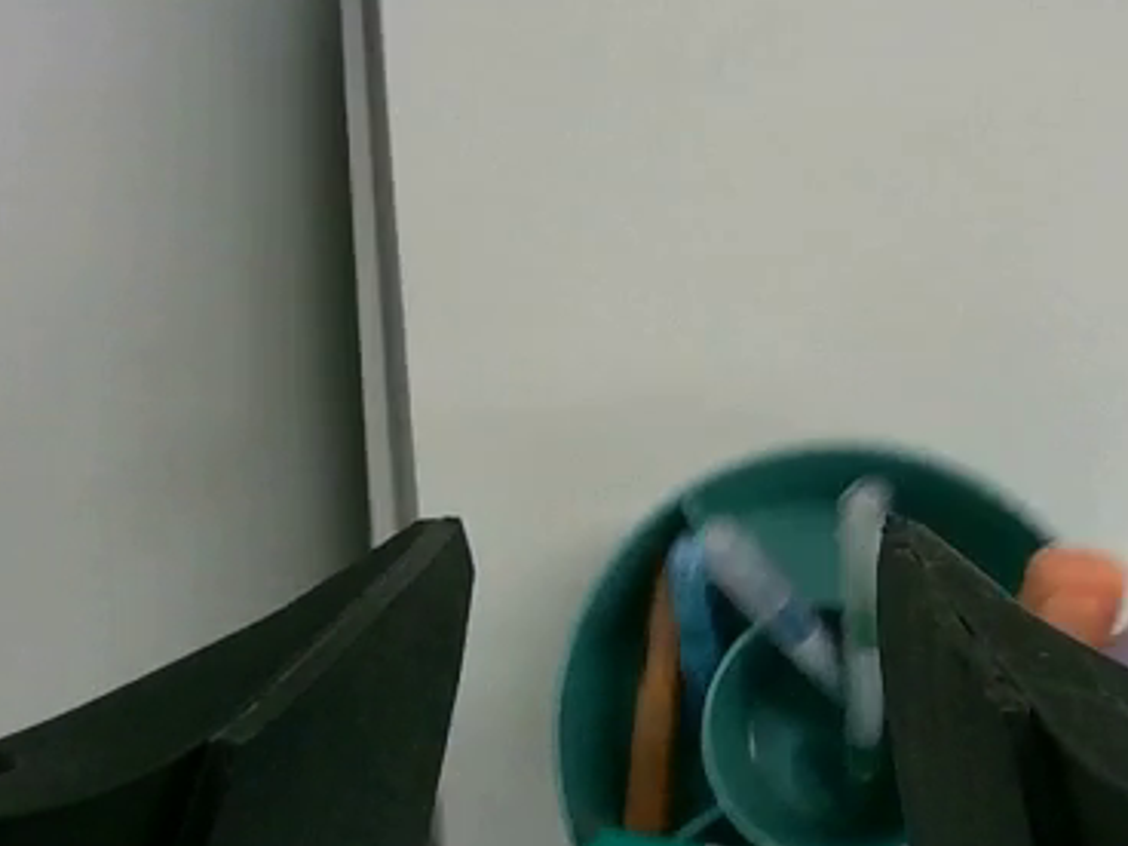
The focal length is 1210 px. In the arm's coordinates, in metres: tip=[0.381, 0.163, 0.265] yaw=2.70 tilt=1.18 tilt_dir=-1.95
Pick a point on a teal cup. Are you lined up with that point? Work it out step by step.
Teal cup: pixel (755, 777)
Going straight down, the gripper lands at: (781, 663)
Gap right in the picture: about -0.007 m
Gap up in the picture: about -0.028 m
Picture right, in the arm's axes = (cos(yaw), sin(yaw)) = (cos(2.70), sin(2.70)) = (-0.904, 0.427)
Picture up, in the arm's axes = (-sin(yaw), cos(yaw)) = (-0.427, -0.904)
Move = gap right * picture right + gap up * picture up = -0.007 * (-0.904, 0.427) + (-0.028) * (-0.427, -0.904) = (0.018, 0.022) m
Target = tip + move = (0.381, 0.163) + (0.018, 0.022) = (0.399, 0.185) m
Distance to move = sqrt(0.018^2 + 0.022^2) = 0.028 m
Lined up (within 0.02 m)? 0.028 >= 0.02, so no
